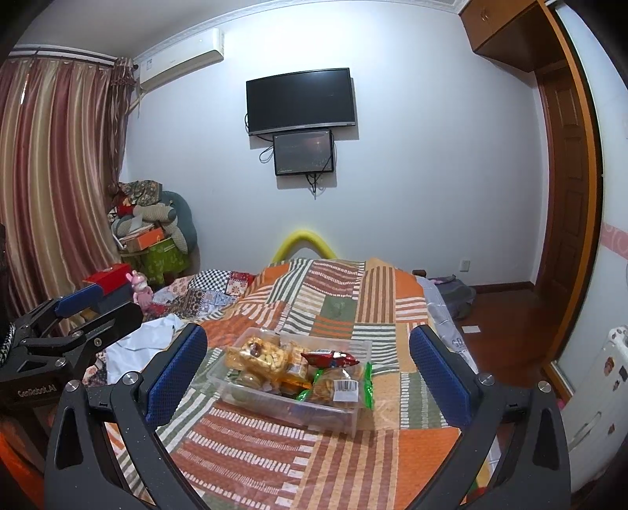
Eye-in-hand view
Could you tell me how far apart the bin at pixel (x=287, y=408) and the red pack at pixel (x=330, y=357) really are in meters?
Straight-line distance, the bin at pixel (x=287, y=408) to the red pack at pixel (x=330, y=357): 0.106 m.
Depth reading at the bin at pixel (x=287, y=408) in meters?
The depth of the bin at pixel (x=287, y=408) is 0.311 m.
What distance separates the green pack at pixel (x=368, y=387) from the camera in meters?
The green pack at pixel (x=368, y=387) has a depth from the camera of 0.291 m.
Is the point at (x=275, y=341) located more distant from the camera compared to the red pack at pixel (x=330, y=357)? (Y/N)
Y
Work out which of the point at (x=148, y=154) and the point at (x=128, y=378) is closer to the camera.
For the point at (x=148, y=154) versus the point at (x=128, y=378), closer to the camera is the point at (x=128, y=378).
